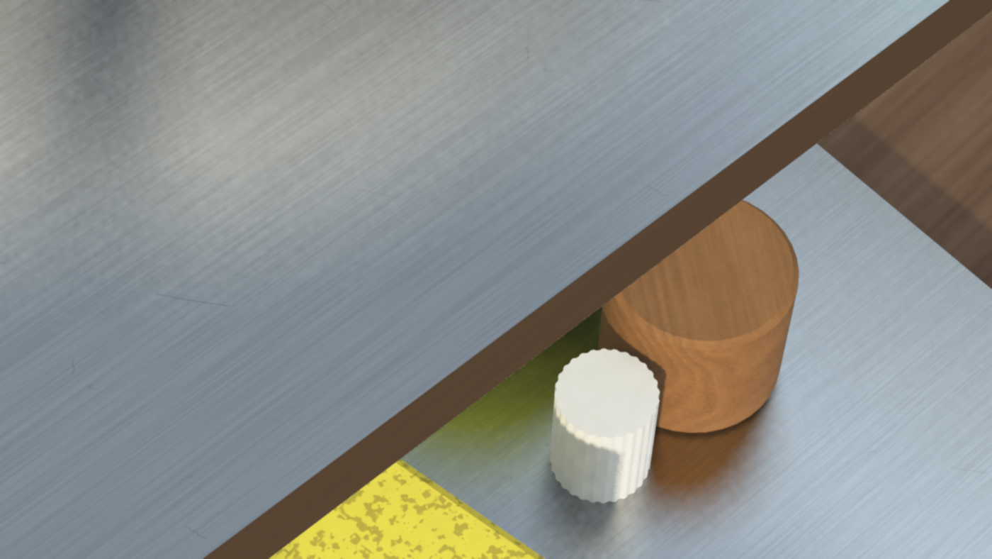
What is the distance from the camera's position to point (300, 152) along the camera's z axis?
24.0 centimetres

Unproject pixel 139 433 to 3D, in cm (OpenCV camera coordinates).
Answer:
(-3.2, 1.4, 22.2)

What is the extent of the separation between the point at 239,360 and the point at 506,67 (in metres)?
0.04

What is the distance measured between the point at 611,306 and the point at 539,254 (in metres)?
0.24

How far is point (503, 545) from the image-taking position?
43.2cm

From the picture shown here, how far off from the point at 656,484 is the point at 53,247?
0.26 meters

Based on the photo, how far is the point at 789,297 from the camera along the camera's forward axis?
467mm

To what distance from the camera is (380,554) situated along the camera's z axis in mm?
430

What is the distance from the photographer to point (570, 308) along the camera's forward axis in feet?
0.77

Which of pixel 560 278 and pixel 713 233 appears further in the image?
pixel 713 233

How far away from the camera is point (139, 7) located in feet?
0.82

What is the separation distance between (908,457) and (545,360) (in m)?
0.07

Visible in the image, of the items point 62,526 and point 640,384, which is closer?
point 62,526

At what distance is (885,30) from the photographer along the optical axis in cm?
25.0

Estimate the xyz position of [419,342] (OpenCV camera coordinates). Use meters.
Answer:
(-0.007, 0.006, 0.228)

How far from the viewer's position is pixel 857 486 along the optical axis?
482mm

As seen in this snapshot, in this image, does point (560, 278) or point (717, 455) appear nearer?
point (560, 278)
